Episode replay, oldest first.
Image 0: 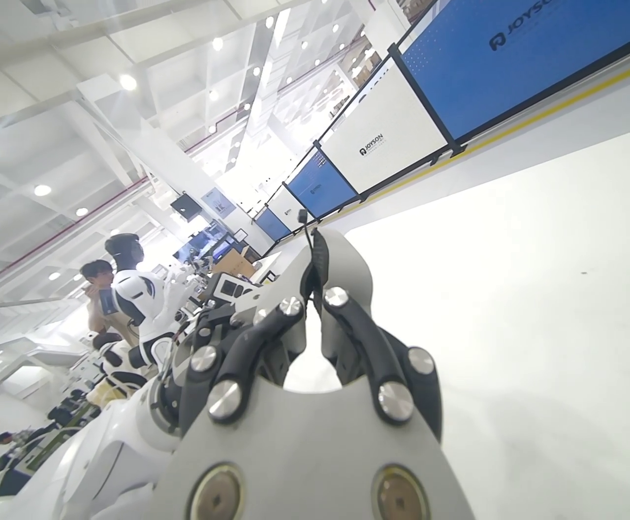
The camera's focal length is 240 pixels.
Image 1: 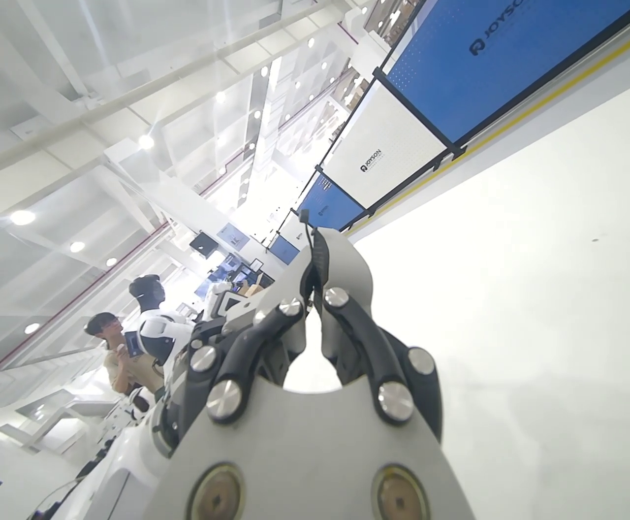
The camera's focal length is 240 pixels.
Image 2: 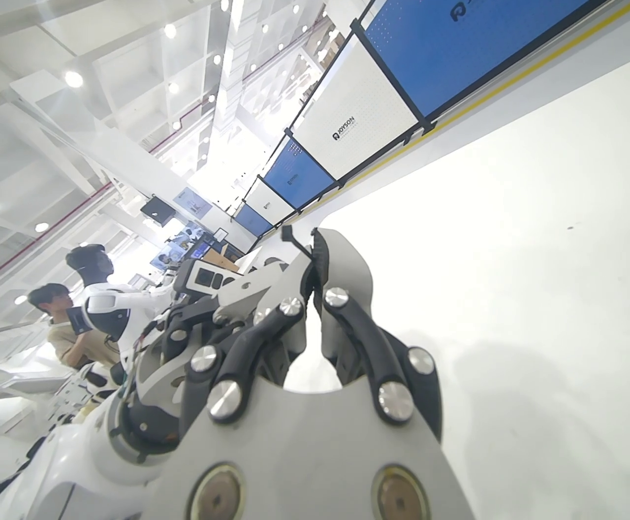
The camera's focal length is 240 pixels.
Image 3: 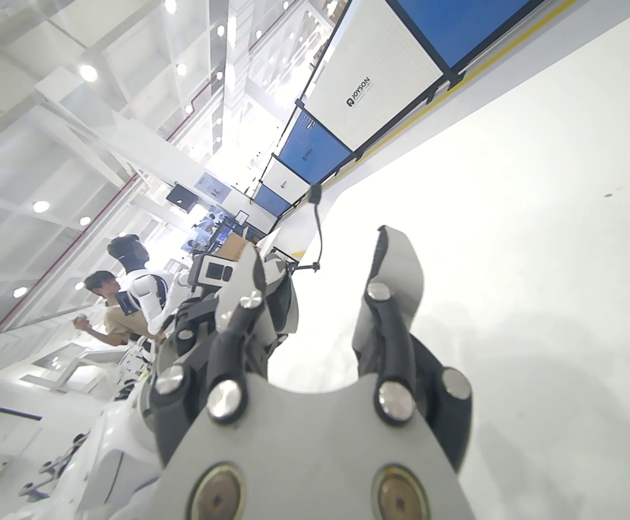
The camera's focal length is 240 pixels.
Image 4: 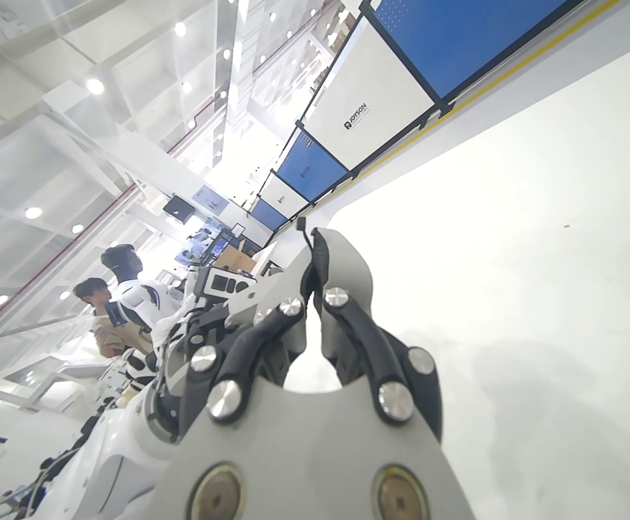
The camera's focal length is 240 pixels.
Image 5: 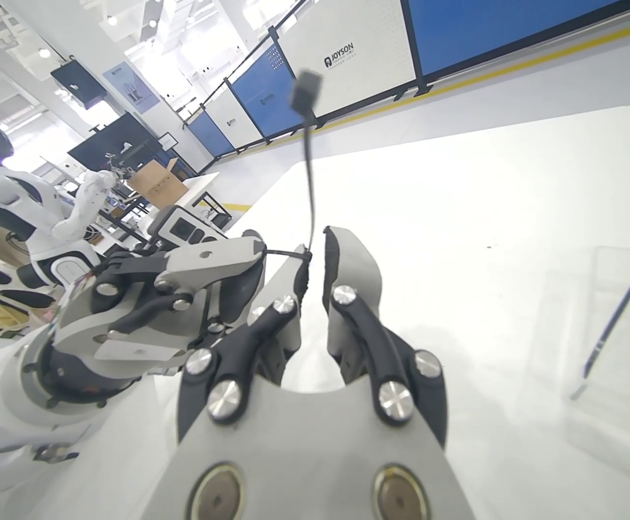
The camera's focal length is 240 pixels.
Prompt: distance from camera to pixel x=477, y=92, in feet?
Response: 5.0ft from the camera.

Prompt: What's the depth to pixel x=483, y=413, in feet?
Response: I'd say 0.5ft.

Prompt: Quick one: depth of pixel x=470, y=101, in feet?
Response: Maybe 5.0ft.

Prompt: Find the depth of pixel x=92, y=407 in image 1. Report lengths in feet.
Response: Estimated at 14.5ft.

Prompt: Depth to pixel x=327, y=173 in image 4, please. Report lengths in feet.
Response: Close to 11.0ft.

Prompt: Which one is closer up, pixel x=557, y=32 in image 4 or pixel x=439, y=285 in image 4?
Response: Pixel x=439, y=285 in image 4 is the nearer one.

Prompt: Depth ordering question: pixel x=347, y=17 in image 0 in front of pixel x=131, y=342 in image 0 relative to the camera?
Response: nope

